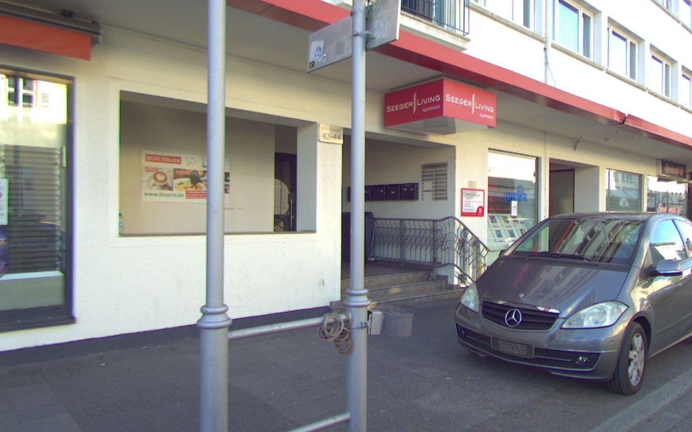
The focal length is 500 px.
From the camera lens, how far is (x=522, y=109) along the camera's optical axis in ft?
29.7

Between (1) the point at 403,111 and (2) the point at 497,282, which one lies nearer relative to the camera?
(2) the point at 497,282

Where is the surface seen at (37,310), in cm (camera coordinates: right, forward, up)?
(-298, 506, -88)

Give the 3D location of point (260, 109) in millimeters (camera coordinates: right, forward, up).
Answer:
(-1090, 6479, 1316)

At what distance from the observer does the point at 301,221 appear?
7351 millimetres

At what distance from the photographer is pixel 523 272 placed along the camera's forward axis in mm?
4817

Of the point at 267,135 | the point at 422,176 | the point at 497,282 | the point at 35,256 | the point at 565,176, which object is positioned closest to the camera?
the point at 497,282

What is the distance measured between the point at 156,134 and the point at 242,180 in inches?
59.2

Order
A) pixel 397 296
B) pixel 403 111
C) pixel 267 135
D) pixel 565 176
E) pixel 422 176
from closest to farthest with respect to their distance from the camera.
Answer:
pixel 403 111 → pixel 397 296 → pixel 267 135 → pixel 422 176 → pixel 565 176

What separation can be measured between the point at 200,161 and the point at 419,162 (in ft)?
13.3

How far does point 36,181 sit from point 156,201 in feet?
8.27

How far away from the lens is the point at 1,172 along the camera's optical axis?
5.03 m

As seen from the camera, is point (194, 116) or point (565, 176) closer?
point (194, 116)

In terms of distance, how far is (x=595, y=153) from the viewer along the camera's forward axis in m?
12.4

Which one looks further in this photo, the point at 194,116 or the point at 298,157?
the point at 194,116

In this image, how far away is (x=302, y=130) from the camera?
24.0 feet

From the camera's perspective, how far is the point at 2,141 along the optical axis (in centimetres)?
501

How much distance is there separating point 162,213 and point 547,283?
5677 mm

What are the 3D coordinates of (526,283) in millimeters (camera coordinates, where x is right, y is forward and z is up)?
(1732, 4657, -624)

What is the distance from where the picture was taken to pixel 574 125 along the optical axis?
1043 centimetres

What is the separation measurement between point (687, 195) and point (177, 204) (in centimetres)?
1749

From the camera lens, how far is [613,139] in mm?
12331

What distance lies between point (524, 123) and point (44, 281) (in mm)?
8821
